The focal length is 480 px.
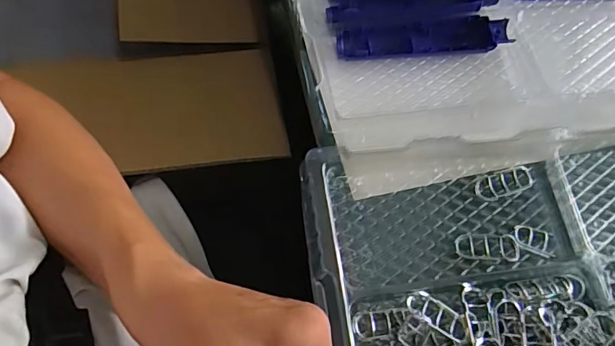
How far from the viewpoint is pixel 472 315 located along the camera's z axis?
36.9 cm

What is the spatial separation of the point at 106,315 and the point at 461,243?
0.897 ft

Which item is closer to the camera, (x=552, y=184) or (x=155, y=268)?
(x=155, y=268)

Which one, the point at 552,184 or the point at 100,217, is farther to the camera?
the point at 552,184

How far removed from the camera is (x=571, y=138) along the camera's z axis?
0.433m

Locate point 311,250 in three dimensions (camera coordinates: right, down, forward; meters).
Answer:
(0.003, 0.060, 0.375)

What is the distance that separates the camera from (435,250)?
397 millimetres

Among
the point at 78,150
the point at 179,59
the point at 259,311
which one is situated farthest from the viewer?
the point at 179,59

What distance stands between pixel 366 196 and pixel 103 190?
0.206 m

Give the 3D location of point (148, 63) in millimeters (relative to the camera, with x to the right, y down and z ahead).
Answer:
(-227, -156, 693)

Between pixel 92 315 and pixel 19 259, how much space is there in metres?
0.057

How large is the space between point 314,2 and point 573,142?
282mm

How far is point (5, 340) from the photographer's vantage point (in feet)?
0.843

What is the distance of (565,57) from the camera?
0.486m

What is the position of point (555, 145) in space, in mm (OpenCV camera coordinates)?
(222, -25, 434)

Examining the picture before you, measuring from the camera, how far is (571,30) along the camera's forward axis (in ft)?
1.663

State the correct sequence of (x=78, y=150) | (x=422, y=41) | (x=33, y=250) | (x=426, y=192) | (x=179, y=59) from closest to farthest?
1. (x=33, y=250)
2. (x=78, y=150)
3. (x=426, y=192)
4. (x=422, y=41)
5. (x=179, y=59)

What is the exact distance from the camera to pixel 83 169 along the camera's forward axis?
328 mm

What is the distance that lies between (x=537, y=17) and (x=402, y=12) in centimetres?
15.1

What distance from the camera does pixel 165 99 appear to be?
72.9 cm

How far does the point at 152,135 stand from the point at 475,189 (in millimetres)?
524

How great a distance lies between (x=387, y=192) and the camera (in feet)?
1.361
